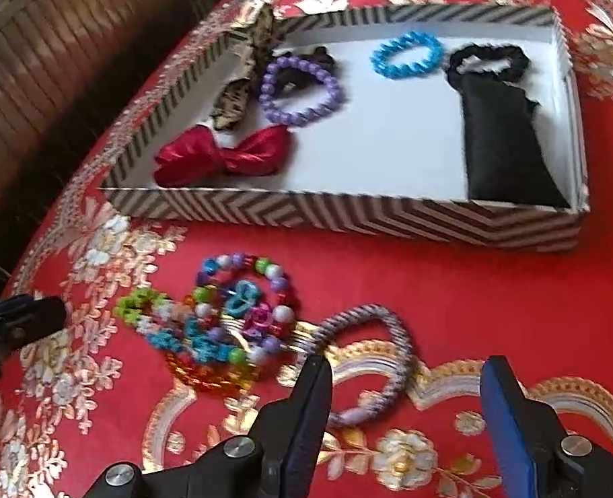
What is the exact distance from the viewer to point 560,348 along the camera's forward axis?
6.22 inches

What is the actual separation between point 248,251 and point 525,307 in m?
0.162

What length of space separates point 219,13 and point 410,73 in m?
0.360

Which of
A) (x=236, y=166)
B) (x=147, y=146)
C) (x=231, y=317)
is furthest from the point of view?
(x=147, y=146)

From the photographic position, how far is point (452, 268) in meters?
0.201

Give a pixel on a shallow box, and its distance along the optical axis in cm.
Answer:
(342, 216), 21.6 cm

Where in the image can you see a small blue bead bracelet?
(406,54)

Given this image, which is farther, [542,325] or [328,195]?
[328,195]

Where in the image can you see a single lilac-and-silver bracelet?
(376, 364)

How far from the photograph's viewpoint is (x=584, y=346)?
15.4cm

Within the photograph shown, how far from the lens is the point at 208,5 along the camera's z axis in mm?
684

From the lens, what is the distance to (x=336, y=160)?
27.1 centimetres

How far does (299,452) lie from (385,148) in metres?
0.216

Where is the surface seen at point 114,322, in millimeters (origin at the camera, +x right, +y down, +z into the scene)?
(-137, 49, 267)

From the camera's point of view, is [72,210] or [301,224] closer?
[301,224]

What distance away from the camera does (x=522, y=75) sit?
252 millimetres

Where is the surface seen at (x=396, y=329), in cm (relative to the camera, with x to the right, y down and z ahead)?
(4.1, 3.7, 18.7)

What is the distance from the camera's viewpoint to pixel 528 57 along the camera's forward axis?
27.3 cm

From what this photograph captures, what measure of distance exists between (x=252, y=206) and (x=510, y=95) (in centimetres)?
16.6

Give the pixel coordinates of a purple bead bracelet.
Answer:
(302, 88)

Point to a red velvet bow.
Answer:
[225,155]

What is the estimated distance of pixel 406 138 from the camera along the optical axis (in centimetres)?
26.1
